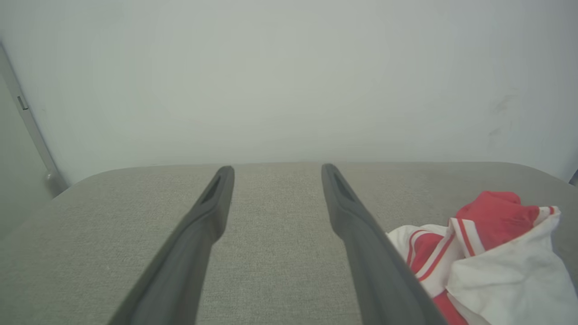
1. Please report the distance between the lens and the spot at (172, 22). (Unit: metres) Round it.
About 0.50m from the camera.
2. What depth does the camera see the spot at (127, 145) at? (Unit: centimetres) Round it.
Roughly 63cm.
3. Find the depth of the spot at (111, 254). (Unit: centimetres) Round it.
26cm or so.
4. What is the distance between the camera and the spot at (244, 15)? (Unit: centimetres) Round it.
Maybe 51cm.
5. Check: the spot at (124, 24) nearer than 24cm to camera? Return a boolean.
false
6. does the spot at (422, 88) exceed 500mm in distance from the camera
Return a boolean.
true
